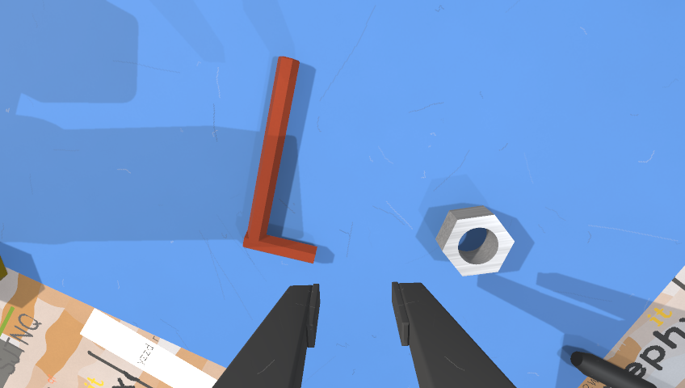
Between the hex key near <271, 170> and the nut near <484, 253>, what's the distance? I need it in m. 0.099 metres.
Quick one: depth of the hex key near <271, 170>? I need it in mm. 147 millimetres.
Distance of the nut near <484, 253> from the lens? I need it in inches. 6.0 inches.
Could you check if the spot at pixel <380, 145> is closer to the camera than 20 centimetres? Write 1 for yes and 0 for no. 1
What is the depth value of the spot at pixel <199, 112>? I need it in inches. 5.9 inches.
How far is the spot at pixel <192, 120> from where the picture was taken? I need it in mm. 150 millimetres.
